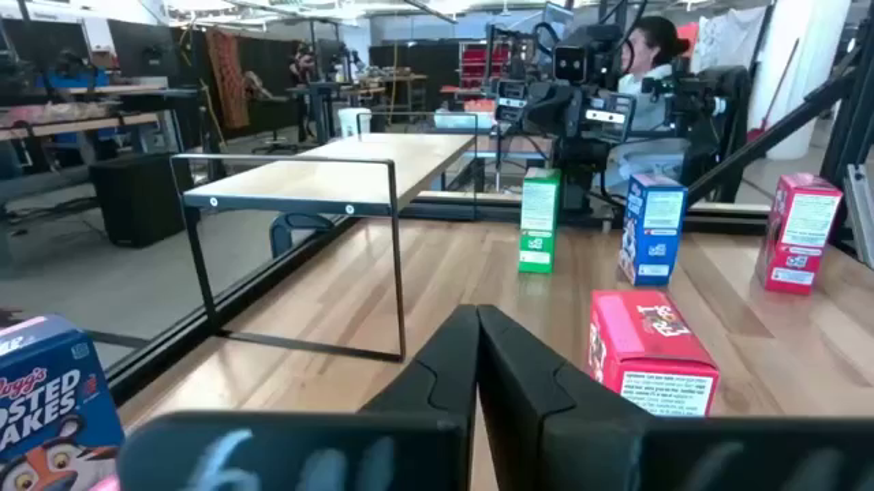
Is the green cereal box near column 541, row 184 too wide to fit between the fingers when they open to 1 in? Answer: Yes.
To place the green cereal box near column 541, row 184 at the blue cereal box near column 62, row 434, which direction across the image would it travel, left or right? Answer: Left.
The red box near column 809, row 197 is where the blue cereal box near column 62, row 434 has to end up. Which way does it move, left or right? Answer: Right.
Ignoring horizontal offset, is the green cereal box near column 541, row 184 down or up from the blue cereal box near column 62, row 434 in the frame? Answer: Up.
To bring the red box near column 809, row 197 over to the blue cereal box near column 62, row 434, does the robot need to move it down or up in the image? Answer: Down.
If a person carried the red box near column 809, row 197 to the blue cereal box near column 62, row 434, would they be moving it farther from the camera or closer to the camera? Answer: Closer.
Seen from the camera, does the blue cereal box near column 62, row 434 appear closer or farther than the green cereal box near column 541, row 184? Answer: Closer.
